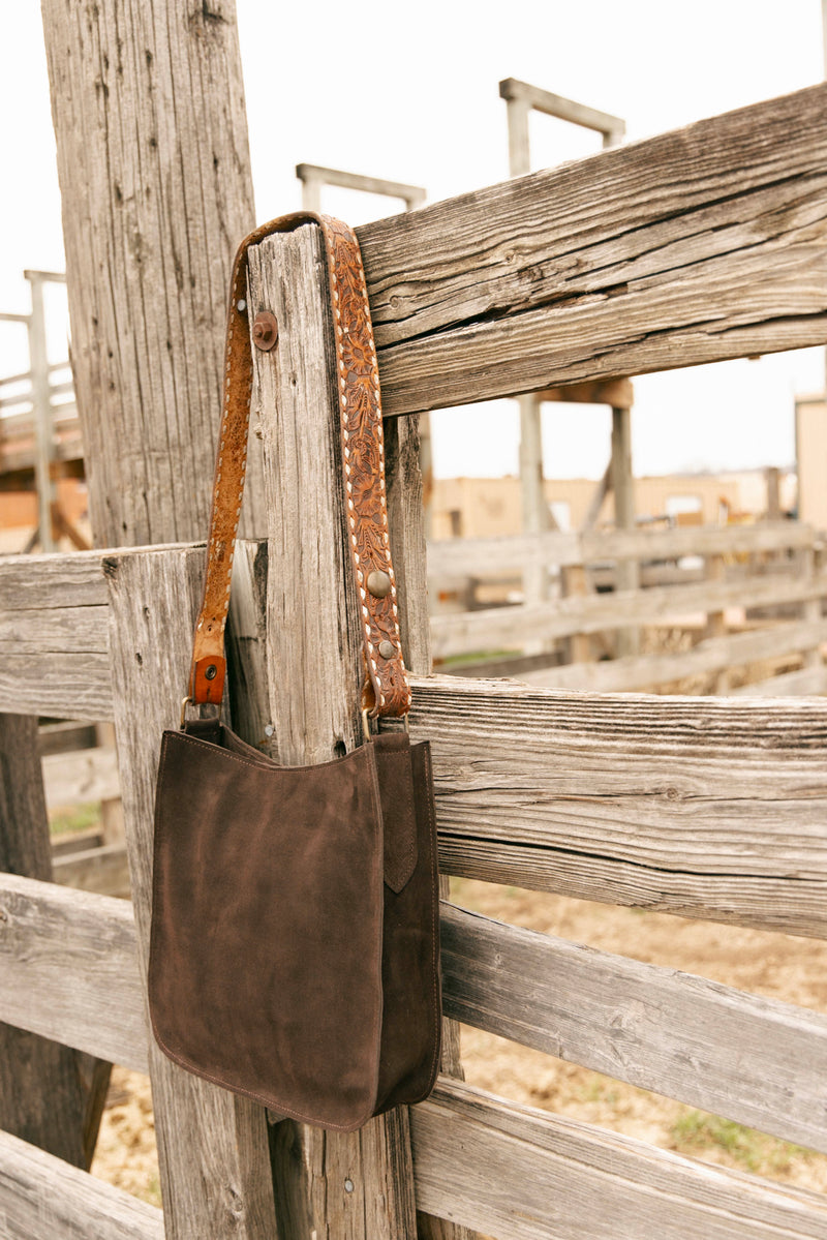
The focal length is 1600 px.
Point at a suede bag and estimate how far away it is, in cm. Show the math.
Position in the image: (298, 841)
Edges: (298, 1114), (304, 215)
Size in the image = √((304 - 298)² + (1114 - 215)²) = 899 px
Real size ≈ 78.9 cm
Depth = focal length × real size / size in the image = 1600 × 78.9 / 899 = 140.4 cm
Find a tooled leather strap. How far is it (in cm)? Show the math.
Position in the image: (354, 469)
Edges: (309, 212), (372, 715)
Size in the image = √((372 - 309)² + (715 - 212)²) = 507 px
Real size ≈ 44.6 cm
Depth = focal length × real size / size in the image = 1600 × 44.6 / 507 = 140.7 cm
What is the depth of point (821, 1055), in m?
1.338
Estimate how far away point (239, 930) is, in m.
1.415
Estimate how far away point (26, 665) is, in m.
1.552
